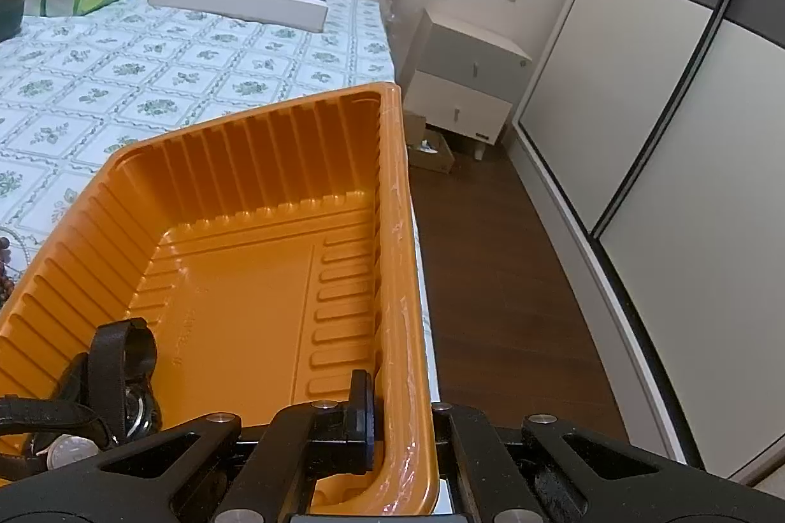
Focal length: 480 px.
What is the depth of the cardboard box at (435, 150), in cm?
178.1
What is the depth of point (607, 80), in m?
1.410
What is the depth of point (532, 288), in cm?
136.7
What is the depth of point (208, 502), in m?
0.069
